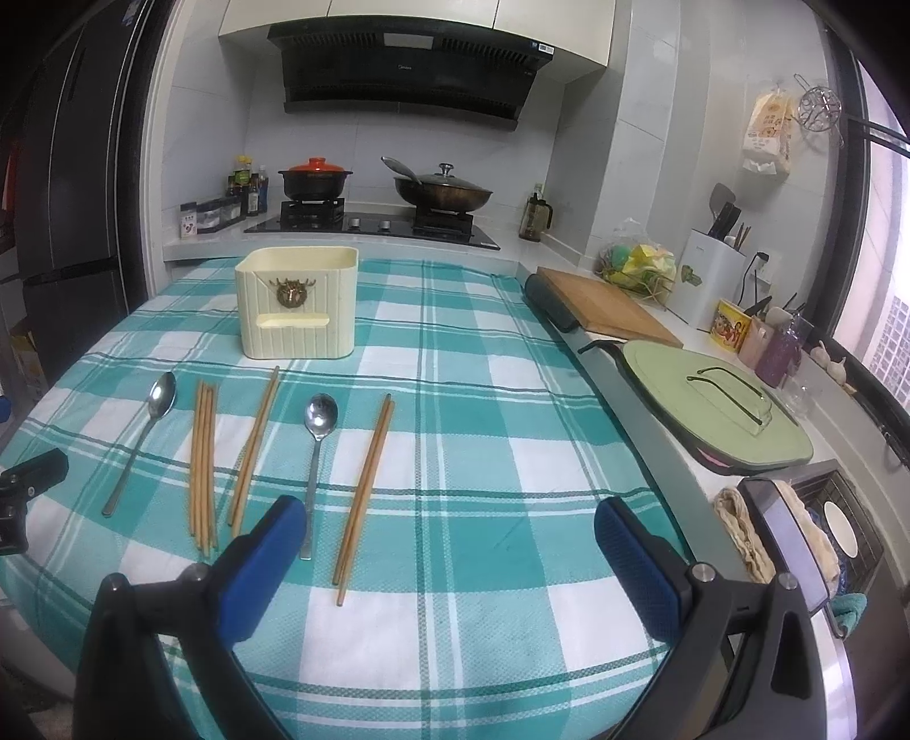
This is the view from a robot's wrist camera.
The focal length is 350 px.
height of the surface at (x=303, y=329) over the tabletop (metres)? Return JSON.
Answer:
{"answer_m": 0.042}
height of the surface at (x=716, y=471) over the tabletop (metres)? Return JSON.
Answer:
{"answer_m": 0.064}
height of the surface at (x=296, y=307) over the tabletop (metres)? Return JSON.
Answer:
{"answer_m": 0.072}
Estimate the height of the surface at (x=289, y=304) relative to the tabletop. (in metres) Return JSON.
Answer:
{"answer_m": 0.078}
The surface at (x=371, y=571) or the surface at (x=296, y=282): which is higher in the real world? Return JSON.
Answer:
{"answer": "surface at (x=296, y=282)"}
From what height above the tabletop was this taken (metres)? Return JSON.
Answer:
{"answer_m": 0.240}
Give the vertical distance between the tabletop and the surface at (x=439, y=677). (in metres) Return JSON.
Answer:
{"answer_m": 0.000}
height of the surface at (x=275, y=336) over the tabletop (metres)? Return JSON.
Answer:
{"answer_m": 0.033}
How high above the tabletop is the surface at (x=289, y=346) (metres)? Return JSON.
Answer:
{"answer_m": 0.017}
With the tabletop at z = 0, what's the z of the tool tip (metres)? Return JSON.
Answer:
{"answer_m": 0.137}
